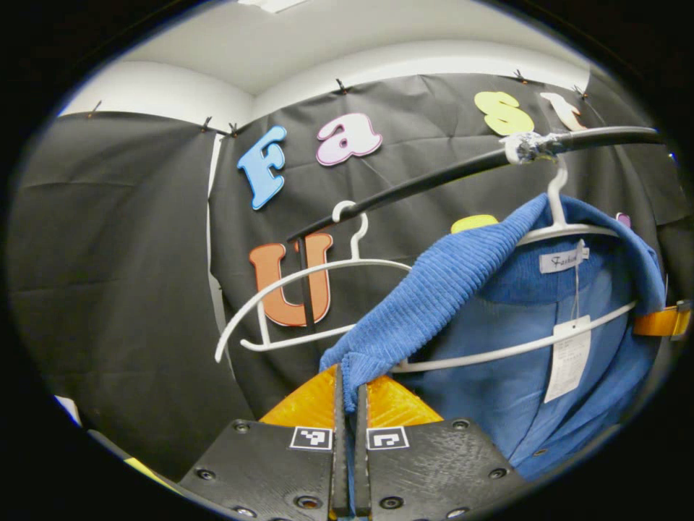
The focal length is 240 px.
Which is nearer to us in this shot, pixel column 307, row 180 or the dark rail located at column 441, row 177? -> The dark rail located at column 441, row 177
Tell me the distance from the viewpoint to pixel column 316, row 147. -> 665 mm
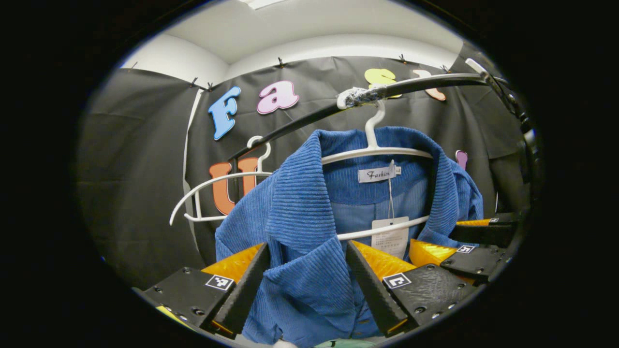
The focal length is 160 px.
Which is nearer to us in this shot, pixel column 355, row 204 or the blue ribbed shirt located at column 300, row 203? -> The blue ribbed shirt located at column 300, row 203
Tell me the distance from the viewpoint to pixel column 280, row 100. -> 634 mm
